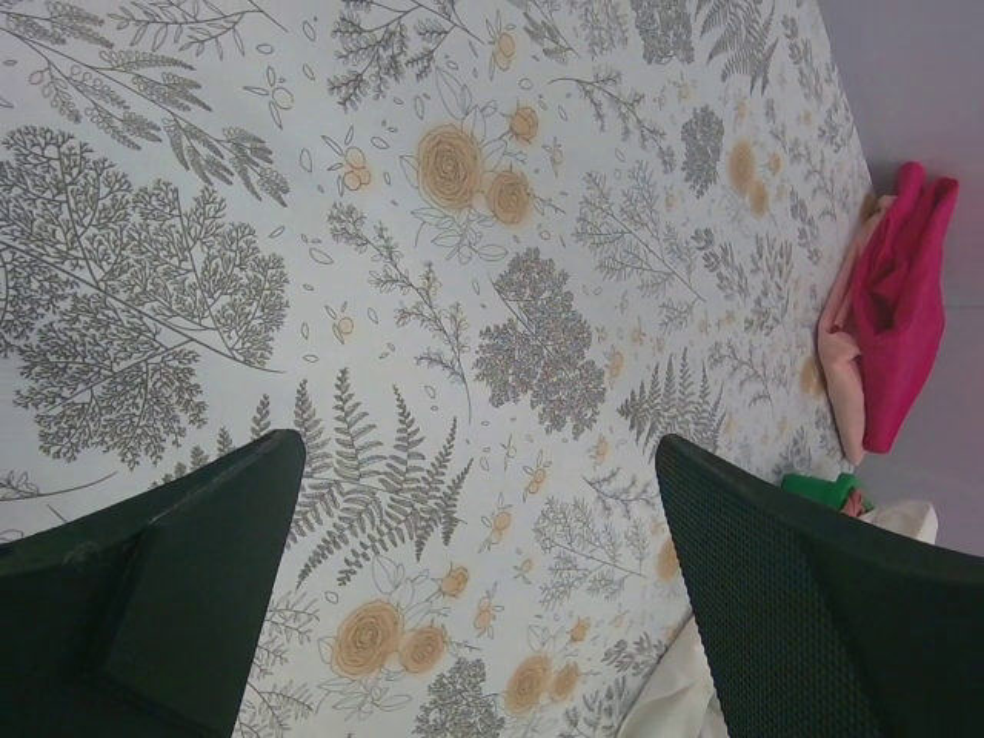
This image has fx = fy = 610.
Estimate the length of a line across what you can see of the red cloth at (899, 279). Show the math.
Physical size ≈ 32.3 cm
Endpoints: (882, 452), (911, 163)
Size in the image = √((911 - 882)² + (452 - 163)²) = 290 px
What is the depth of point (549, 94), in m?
0.323
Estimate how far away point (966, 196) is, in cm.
64.0
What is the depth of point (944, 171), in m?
0.624
